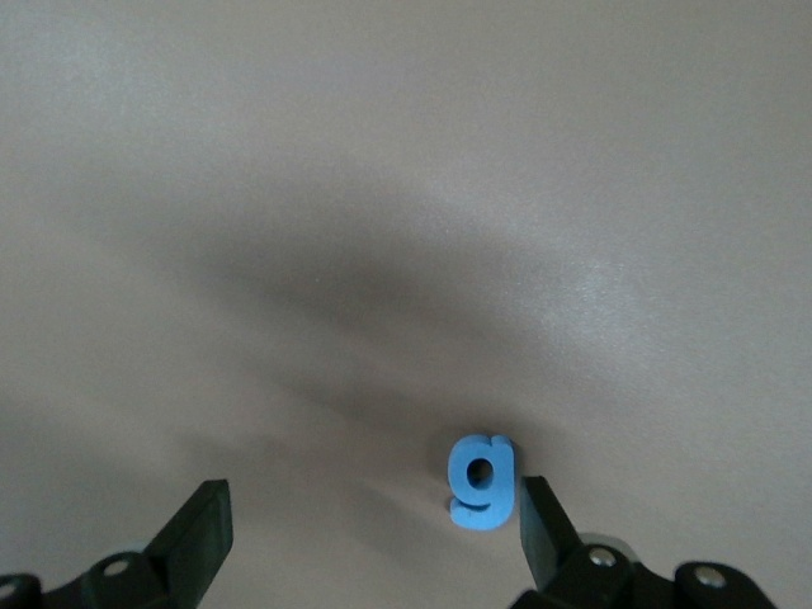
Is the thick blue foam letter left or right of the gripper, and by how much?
3.7 cm to the right.
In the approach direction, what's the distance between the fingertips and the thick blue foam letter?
1.8 cm.
